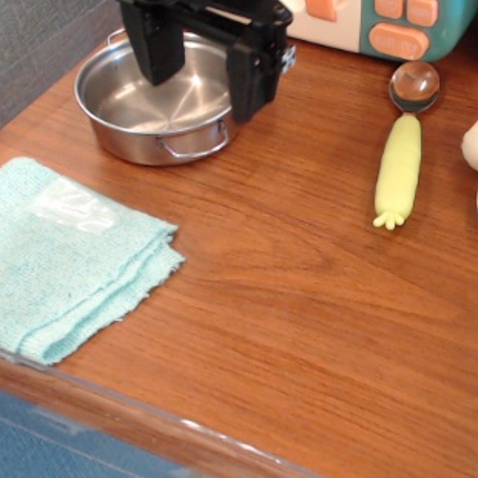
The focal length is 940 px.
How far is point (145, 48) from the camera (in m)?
0.472
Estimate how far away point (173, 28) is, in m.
0.484
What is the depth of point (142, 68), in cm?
48.4
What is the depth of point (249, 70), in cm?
43.7
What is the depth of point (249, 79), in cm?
44.1
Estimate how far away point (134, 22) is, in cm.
46.2
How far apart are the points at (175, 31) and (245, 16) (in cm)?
7.7
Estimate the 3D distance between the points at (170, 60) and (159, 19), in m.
0.032
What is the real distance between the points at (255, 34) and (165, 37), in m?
0.073
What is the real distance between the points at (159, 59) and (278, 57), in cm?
8.4
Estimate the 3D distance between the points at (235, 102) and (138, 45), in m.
0.062
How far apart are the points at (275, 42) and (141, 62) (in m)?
0.089
